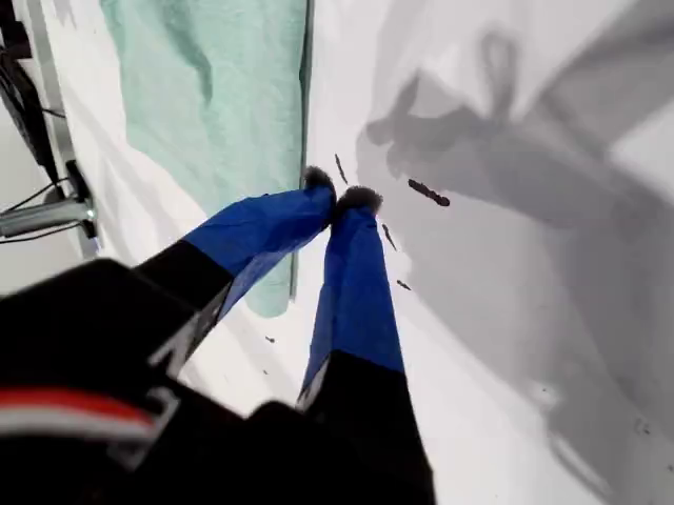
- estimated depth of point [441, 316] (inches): 7.6
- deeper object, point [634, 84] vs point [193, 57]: point [193, 57]
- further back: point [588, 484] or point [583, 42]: point [588, 484]
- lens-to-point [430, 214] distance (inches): 7.0
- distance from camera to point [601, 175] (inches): 5.0
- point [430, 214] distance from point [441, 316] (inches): 1.6
